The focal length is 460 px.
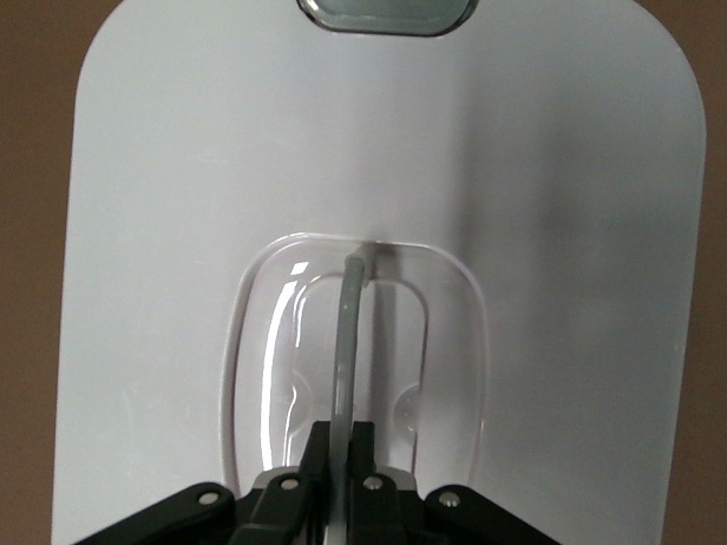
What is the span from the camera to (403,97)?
203mm

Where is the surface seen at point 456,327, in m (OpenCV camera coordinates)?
(0.043, 0.025, 0.210)

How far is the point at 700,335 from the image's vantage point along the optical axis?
0.694ft

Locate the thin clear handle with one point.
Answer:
[347,332]

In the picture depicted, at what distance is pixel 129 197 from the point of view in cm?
21.7

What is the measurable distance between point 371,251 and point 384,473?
0.367 feet

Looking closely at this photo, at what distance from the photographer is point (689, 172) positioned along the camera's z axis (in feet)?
0.64

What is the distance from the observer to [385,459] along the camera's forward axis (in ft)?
0.69

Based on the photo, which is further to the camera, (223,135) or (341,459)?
(223,135)

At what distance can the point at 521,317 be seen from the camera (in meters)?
0.21

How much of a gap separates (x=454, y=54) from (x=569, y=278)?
11.1 cm

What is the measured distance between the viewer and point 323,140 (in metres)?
0.21

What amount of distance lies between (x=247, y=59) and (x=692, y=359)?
0.25m

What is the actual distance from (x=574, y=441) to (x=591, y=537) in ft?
0.15

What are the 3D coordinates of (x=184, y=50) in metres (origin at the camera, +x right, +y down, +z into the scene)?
(-0.082, -0.102, 0.211)

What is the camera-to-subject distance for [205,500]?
0.353 feet
